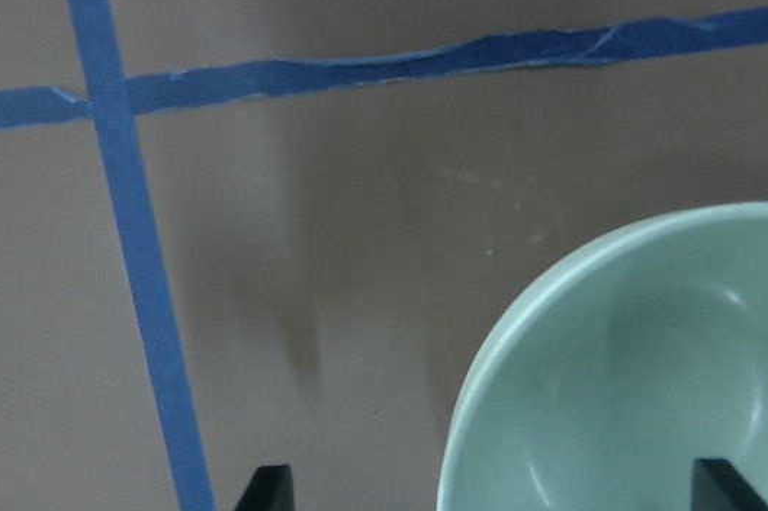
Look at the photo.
Along the gripper's pointing direction, would the green bowl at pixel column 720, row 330 lie beyond a 20 millimetres advance? True or false?
True.

Horizontal alignment with the green bowl requires moving which way, left or right?
Right.

gripper cam: up or down to line up with the green bowl?
Up.

